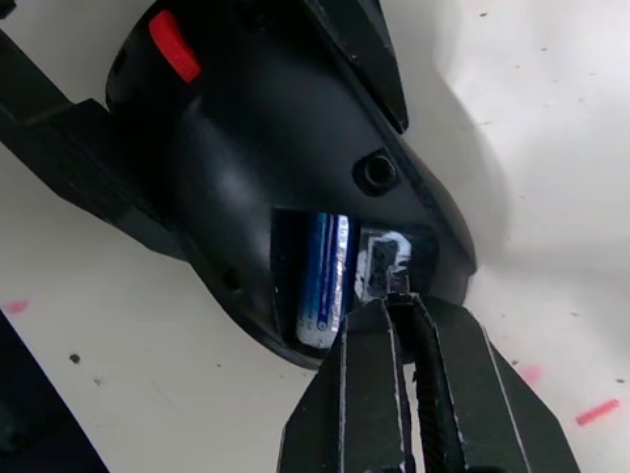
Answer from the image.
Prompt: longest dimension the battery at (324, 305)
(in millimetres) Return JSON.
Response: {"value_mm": 33}

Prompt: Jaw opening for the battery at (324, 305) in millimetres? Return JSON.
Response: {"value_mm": 11}

